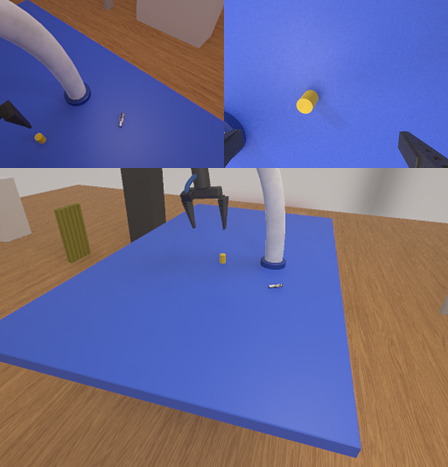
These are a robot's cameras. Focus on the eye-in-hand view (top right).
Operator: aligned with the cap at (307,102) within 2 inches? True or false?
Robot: True.
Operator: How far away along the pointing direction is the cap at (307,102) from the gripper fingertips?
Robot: About 3.8 inches.
